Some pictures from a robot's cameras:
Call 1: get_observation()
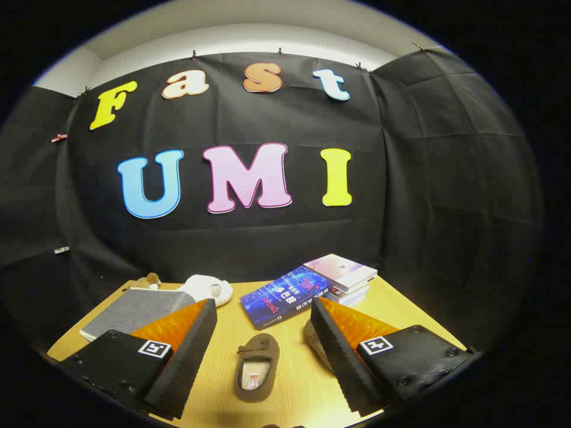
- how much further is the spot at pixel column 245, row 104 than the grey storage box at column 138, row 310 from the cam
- 0.458 m
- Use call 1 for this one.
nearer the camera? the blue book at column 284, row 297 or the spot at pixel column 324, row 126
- The blue book at column 284, row 297
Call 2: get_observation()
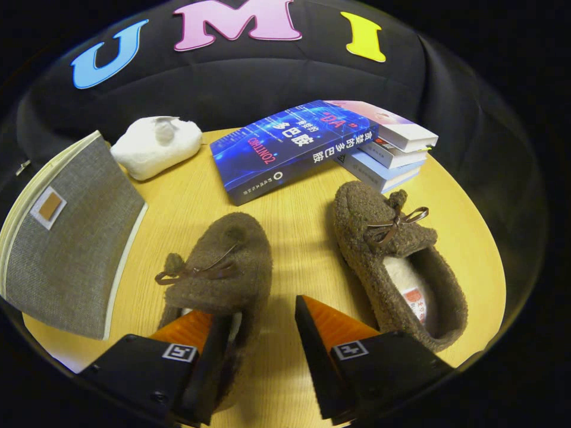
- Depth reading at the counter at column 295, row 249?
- 0.222 m
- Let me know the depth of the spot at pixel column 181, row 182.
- 0.315 m
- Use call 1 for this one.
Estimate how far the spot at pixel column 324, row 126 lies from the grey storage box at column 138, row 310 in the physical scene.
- 1.047 m
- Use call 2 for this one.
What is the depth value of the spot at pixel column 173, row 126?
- 0.273 m
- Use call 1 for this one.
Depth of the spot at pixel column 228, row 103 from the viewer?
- 0.730 m
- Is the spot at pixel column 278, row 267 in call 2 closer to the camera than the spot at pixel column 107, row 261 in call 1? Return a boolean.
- True
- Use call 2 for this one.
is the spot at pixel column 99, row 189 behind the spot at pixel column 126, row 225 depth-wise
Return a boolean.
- False
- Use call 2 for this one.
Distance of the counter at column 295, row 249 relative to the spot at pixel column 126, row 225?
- 0.239 m
